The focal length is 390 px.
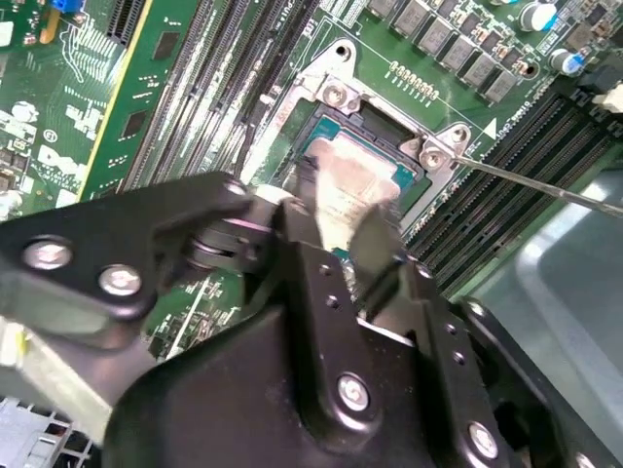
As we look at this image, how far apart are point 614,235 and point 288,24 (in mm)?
147

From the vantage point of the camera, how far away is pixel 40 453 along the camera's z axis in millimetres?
210

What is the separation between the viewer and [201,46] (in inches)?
5.26

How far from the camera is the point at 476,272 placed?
18.7 cm

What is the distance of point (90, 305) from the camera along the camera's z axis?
6.0cm

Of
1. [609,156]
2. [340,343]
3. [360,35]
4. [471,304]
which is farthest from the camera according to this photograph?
[609,156]

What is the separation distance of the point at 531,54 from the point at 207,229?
128 millimetres

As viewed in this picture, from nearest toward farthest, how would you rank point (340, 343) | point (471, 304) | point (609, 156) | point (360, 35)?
1. point (340, 343)
2. point (471, 304)
3. point (360, 35)
4. point (609, 156)

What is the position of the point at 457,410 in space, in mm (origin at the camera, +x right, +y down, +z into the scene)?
(27, 33, 71)

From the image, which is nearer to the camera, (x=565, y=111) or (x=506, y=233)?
(x=565, y=111)

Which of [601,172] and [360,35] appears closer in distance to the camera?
[360,35]

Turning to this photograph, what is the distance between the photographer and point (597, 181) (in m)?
0.164

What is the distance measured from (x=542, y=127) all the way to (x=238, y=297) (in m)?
0.156

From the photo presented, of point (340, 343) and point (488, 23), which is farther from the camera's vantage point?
point (488, 23)

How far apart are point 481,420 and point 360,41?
12.1cm

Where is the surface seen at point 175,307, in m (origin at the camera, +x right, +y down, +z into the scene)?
(-0.071, 0.040, 0.203)

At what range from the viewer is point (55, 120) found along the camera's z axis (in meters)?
0.150

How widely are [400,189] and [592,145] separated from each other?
0.077 meters

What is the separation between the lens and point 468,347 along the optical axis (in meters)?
0.091

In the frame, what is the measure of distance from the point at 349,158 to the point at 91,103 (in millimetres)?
101

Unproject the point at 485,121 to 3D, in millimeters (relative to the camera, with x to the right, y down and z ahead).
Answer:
(68, -43, 149)

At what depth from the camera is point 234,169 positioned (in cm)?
15.9

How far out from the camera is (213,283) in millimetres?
194
